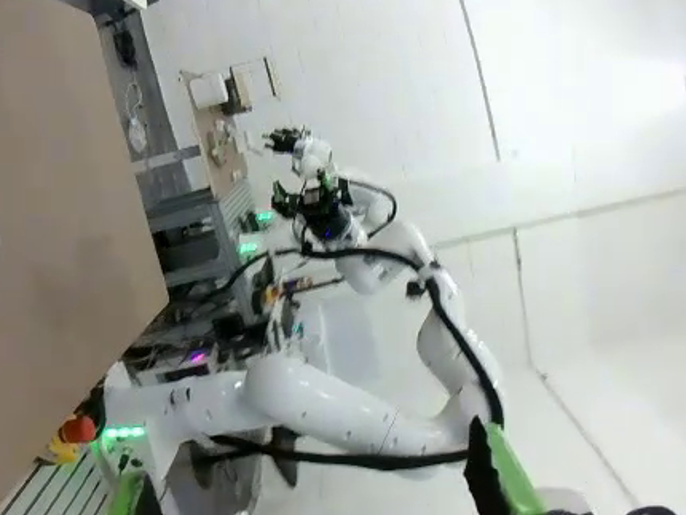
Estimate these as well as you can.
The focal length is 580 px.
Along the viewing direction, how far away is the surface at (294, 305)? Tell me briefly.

Along the camera's viewing axis, the surface at (294, 305) is 332.8 centimetres out.

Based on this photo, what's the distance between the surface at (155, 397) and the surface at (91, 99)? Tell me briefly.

The surface at (155, 397) and the surface at (91, 99) are 53.7 centimetres apart.

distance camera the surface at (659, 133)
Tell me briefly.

The camera is separated from the surface at (659, 133) by 407.4 centimetres.

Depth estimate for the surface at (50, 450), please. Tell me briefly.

Looking through the camera, the surface at (50, 450) is about 70.4 centimetres away.

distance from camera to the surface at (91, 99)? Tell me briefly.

In this image, the depth of the surface at (91, 99) is roughly 90.4 centimetres.

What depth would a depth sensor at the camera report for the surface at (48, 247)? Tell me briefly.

From the viewpoint of this photo, the surface at (48, 247) is 67.0 centimetres away.

